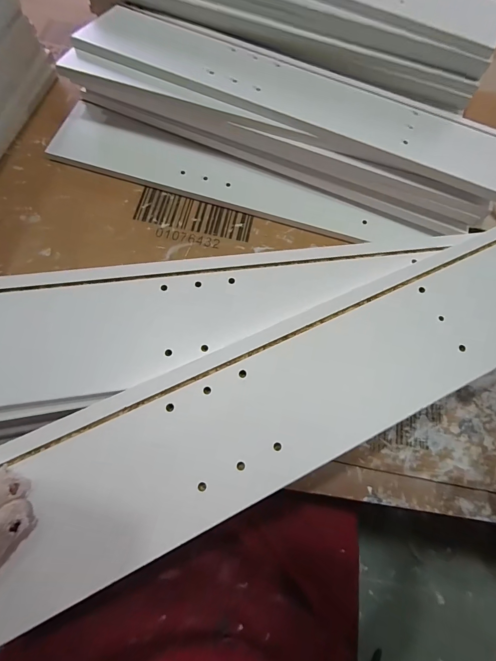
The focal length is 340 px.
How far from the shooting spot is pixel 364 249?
355 millimetres

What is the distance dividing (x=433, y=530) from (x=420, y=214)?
1.066 meters

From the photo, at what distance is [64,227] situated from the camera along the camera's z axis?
17.09 inches

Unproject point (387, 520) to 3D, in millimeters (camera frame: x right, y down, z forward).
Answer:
(468, 633, 1119)

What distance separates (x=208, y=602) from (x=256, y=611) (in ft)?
0.145

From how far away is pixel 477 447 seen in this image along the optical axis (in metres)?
0.366

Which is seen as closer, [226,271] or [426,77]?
[226,271]

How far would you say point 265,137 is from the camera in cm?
42.0

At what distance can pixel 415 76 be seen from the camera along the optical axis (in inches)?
17.21

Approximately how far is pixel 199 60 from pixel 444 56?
1.009ft

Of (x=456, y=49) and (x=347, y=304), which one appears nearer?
(x=347, y=304)

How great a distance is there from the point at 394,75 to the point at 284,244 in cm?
27.1

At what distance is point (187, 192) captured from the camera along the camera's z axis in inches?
18.15

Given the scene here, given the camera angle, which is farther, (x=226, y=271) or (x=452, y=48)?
(x=452, y=48)

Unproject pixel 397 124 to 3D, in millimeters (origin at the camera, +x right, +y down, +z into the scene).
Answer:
(181, -248, 401)

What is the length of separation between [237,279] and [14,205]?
1.068 ft

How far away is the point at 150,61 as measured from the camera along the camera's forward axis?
0.421 metres

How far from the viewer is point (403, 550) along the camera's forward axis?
1.077 meters

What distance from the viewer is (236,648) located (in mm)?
246

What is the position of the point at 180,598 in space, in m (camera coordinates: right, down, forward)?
(-0.057, 0.230, 0.294)

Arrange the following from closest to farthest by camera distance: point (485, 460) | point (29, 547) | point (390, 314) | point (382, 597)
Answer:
point (29, 547), point (390, 314), point (485, 460), point (382, 597)

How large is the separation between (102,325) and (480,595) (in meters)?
1.250

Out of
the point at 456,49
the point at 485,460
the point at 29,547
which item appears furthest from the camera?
the point at 456,49
